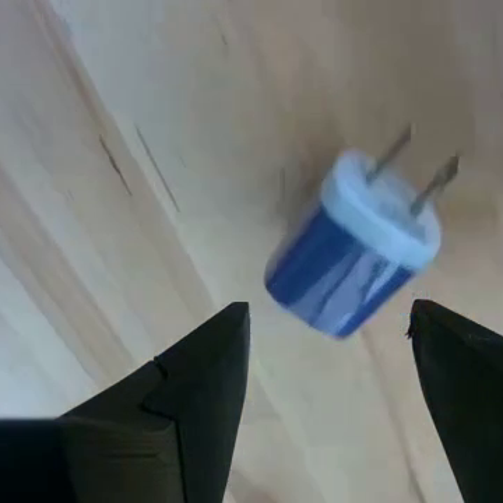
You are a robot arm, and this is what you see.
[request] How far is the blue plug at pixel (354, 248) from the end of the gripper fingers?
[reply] 2.2 centimetres
